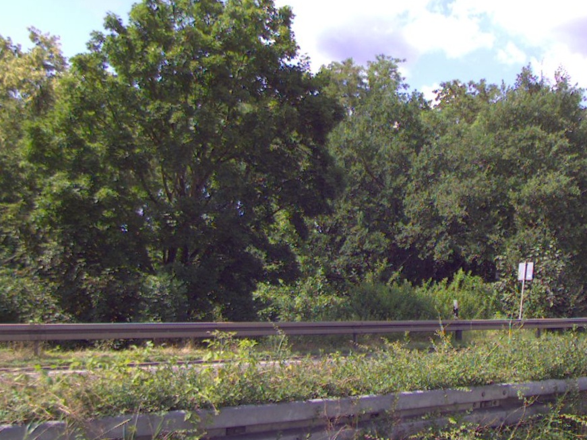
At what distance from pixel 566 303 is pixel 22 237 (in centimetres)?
1859

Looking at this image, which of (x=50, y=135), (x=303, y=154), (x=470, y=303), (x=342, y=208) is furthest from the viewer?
(x=342, y=208)

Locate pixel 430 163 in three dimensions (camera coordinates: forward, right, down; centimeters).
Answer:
(2934, 604, -237)

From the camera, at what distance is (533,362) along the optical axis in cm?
493

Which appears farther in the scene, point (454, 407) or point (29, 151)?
point (29, 151)

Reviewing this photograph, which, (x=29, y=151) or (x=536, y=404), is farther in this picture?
(x=29, y=151)

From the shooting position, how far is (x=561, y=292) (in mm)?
24298

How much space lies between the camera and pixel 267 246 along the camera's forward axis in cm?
1998

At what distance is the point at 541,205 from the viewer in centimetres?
2784

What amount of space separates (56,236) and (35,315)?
1.84 m

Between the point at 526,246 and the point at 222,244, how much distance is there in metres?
12.2

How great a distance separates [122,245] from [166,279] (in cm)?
170

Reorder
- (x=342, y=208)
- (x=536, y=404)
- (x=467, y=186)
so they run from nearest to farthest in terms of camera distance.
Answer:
(x=536, y=404), (x=467, y=186), (x=342, y=208)

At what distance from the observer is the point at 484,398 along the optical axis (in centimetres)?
456

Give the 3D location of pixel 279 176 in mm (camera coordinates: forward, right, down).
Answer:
(18706, -368, -1125)

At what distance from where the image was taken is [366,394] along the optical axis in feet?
13.3

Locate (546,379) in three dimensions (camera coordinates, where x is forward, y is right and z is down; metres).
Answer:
(4.90, 1.94, 1.16)

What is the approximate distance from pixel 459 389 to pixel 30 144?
49.9ft

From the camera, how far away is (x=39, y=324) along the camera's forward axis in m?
13.3

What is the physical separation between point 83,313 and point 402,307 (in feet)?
32.0

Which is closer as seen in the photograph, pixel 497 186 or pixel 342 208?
pixel 497 186

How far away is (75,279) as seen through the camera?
52.0 ft

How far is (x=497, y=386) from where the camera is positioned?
4.57 m
